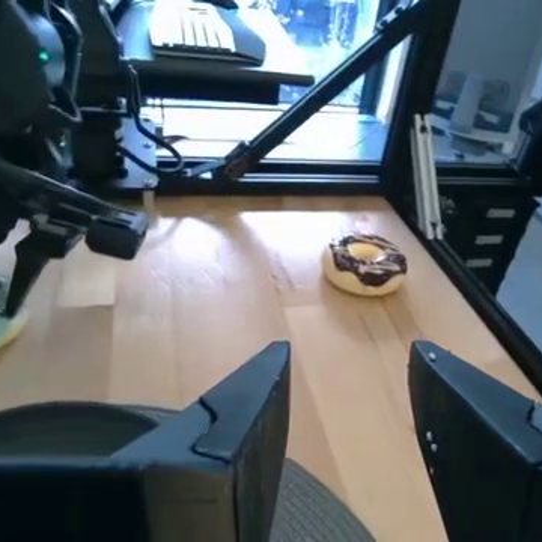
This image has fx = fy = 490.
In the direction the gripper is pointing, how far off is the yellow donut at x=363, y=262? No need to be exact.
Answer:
Around 348 millimeters to go.
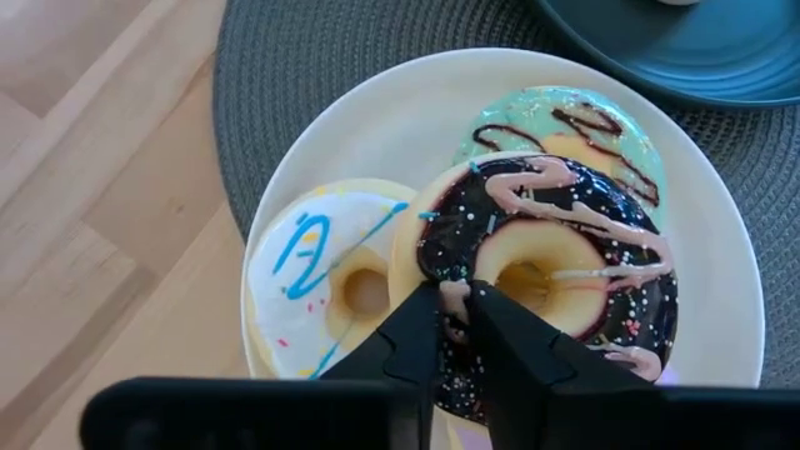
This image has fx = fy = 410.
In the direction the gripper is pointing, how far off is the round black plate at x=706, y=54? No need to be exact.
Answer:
Around 116 millimeters to go.
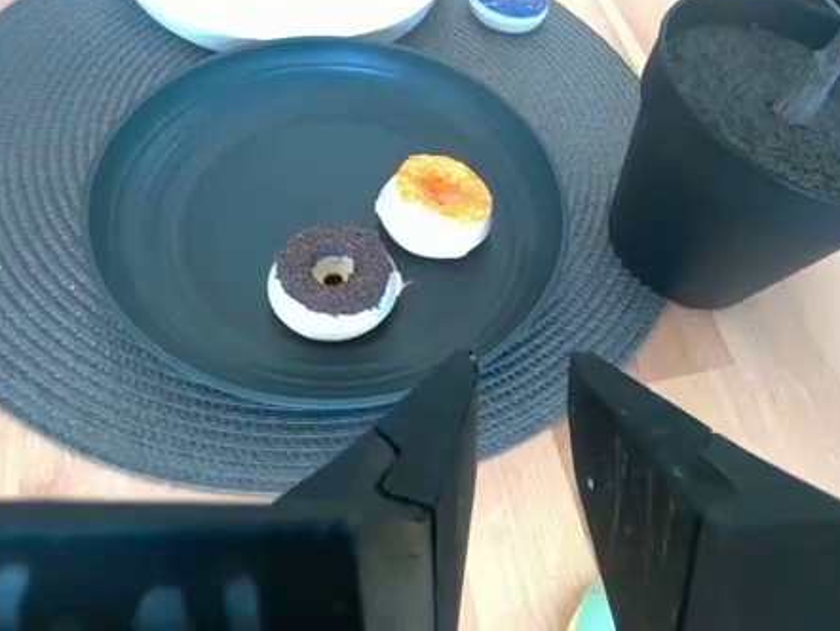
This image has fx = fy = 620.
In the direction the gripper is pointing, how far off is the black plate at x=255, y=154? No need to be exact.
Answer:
Around 194 millimeters to go.
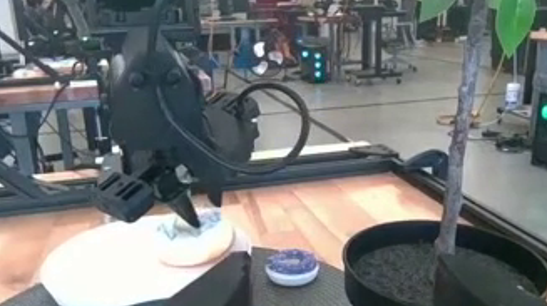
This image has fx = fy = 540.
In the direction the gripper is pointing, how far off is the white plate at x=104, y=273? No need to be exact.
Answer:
Around 352 millimeters to go.
